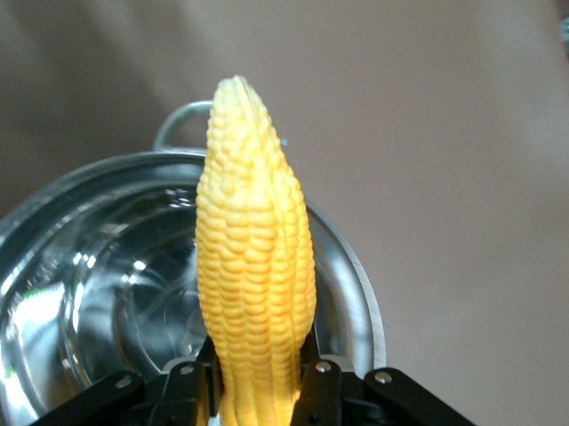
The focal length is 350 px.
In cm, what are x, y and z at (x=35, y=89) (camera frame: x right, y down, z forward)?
(-21.8, -10.9, 29.5)

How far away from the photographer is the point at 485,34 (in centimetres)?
35.4

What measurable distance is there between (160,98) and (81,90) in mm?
68

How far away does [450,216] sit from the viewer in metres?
0.340

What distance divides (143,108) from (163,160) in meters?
0.142

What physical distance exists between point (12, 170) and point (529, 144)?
49.0cm

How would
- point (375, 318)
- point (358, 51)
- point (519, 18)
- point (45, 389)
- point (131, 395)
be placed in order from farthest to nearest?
point (519, 18) → point (358, 51) → point (375, 318) → point (45, 389) → point (131, 395)

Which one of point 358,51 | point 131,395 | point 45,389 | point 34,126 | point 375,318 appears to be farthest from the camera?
point 358,51

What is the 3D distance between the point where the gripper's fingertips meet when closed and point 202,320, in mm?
41

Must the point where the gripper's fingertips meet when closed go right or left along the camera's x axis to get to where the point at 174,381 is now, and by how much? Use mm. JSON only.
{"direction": "left", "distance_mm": 25}

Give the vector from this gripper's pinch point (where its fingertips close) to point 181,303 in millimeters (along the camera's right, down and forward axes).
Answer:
(-47, -11, 26)

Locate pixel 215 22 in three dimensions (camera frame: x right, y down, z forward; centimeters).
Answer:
(-6.6, -17.9, 31.8)

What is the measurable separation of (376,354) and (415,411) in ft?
0.524

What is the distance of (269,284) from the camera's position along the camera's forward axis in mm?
115

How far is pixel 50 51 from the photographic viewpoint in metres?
0.297

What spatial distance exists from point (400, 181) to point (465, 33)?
0.172m

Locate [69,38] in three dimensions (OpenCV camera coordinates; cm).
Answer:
(-19.1, -15.5, 30.0)

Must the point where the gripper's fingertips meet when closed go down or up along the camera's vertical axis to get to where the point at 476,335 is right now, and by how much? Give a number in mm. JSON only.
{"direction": "down", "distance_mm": 61}

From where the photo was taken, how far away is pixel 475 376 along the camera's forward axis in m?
0.336

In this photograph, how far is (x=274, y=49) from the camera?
1.064 feet

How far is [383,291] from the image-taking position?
327 millimetres

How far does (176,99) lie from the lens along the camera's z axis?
310 millimetres

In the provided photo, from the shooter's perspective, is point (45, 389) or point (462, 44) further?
point (462, 44)

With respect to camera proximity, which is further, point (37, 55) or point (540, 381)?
point (540, 381)

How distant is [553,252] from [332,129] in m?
0.262

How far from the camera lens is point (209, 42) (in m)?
0.316
